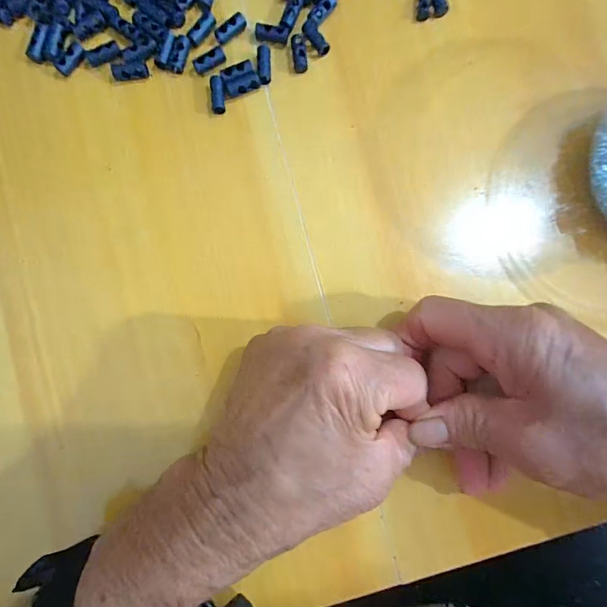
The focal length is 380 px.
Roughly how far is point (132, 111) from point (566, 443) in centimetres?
26.1

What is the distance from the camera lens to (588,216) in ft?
0.698

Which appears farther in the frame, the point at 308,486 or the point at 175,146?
the point at 175,146

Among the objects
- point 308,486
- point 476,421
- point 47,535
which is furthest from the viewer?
point 47,535

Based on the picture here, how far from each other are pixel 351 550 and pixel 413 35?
0.287 metres

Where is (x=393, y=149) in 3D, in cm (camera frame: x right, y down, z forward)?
(5.1, -8.7, 21.4)

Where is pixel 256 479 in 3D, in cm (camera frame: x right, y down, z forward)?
(-1.7, 6.3, 13.5)

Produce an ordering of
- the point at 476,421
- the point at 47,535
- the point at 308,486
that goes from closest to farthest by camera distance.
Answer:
the point at 308,486, the point at 476,421, the point at 47,535

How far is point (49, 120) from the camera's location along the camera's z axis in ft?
0.705

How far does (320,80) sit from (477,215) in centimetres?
11.8

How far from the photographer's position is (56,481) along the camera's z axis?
19.9 cm

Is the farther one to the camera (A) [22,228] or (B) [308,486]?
(A) [22,228]

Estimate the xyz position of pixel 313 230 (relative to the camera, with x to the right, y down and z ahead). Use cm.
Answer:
(0.6, -4.1, 21.0)

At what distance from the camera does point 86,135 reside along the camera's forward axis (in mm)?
214

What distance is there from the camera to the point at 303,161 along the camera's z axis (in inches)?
8.35

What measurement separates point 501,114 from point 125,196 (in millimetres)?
217

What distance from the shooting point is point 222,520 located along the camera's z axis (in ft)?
0.444

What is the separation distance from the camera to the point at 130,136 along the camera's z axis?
0.705ft

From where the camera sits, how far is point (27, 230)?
212mm

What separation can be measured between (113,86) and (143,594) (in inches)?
9.58

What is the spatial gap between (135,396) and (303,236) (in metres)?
0.125

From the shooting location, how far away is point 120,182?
212 millimetres
